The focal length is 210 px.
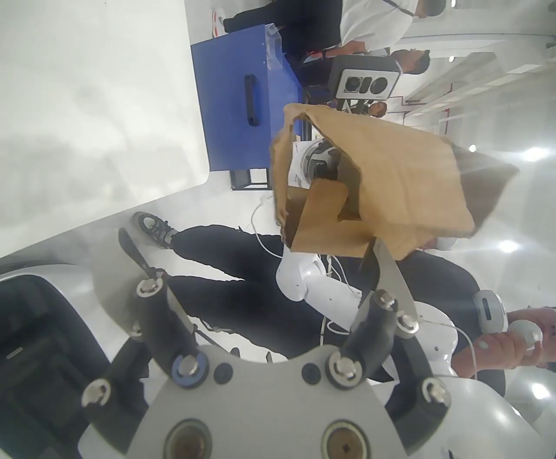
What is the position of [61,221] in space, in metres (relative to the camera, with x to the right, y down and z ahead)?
(-0.294, -0.012, 0.277)

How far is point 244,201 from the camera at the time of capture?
2.392 meters

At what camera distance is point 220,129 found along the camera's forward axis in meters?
0.689

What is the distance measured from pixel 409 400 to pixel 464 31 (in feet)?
21.311

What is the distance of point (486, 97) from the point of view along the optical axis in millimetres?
4282

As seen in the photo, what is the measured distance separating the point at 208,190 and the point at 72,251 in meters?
1.047

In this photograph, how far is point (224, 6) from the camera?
5.475 ft

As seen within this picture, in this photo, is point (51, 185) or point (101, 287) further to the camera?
point (51, 185)

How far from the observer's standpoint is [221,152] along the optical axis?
721 mm

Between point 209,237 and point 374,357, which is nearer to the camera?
point 374,357

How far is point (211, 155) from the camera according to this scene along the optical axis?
29.00 inches

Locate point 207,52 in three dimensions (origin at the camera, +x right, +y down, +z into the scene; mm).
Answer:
(-196, -553, 625)

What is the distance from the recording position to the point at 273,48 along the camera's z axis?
61.4 centimetres

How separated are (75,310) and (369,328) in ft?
2.581

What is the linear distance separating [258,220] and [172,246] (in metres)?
1.748

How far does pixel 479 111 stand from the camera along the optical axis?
175.87 inches

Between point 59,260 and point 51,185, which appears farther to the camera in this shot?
point 59,260
